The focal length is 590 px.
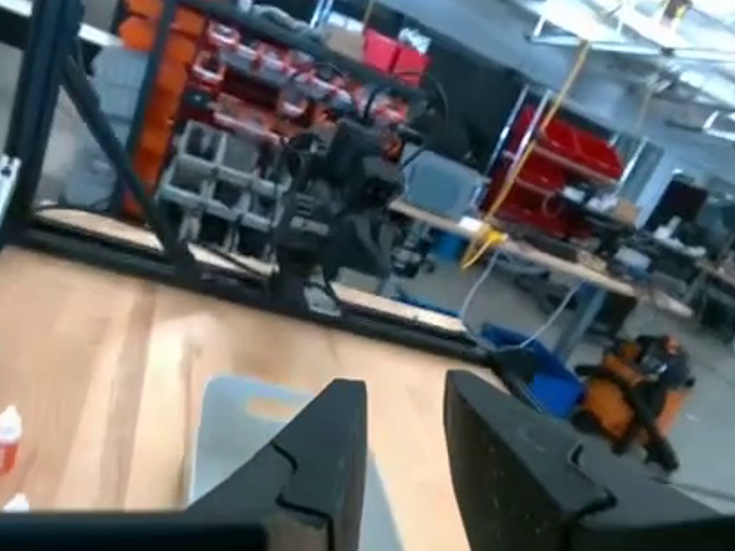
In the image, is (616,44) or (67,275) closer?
(67,275)

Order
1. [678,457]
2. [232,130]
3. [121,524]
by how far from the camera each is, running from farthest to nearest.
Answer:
[678,457] > [232,130] > [121,524]

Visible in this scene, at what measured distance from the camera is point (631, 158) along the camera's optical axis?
214.68 inches

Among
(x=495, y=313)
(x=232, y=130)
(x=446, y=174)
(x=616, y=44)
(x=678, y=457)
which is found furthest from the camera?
(x=616, y=44)

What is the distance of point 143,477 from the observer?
0.45m

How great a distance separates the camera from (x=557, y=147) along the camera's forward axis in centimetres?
516.9

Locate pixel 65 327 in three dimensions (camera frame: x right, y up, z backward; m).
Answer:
(-0.312, -0.054, -0.589)

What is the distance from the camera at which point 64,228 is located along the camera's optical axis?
75.3cm

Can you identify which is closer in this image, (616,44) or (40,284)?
(40,284)

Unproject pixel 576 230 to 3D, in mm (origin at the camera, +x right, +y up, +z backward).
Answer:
(1811, 389, -5139)

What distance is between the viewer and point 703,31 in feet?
16.23

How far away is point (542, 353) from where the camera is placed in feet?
10.36

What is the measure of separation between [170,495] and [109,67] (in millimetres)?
2507

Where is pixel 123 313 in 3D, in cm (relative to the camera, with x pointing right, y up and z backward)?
(-28.1, -4.4, -66.0)

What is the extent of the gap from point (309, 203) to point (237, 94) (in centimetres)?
190.1

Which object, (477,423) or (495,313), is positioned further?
(495,313)

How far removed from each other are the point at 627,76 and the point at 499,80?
1263mm

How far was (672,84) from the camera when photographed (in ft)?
17.46

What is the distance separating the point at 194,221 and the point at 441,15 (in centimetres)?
364.2

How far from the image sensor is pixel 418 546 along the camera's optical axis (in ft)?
1.66

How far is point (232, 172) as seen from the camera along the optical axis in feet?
7.51

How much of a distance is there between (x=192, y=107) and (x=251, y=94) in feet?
0.81

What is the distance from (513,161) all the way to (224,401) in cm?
475.2
